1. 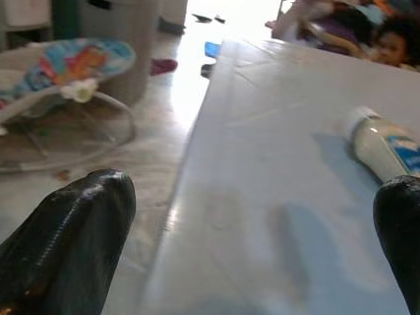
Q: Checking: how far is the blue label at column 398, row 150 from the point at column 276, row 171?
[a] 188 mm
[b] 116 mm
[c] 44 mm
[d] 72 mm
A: b
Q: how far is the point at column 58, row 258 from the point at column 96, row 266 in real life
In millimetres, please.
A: 15 mm.
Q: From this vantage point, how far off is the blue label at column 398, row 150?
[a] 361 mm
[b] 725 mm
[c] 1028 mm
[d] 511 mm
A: a
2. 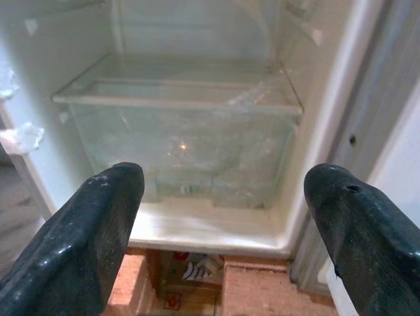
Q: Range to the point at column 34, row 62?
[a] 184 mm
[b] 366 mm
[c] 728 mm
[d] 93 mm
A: b
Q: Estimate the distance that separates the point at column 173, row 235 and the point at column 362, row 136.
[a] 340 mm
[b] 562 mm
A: a
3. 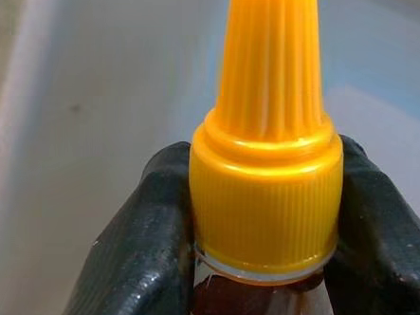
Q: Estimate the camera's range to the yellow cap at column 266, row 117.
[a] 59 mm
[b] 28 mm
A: a
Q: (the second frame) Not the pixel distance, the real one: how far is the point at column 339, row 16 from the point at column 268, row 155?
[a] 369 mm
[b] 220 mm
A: b
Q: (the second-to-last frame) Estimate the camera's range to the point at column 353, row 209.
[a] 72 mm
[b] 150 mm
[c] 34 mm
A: a
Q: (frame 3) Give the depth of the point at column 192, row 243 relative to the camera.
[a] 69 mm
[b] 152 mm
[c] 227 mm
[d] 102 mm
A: a
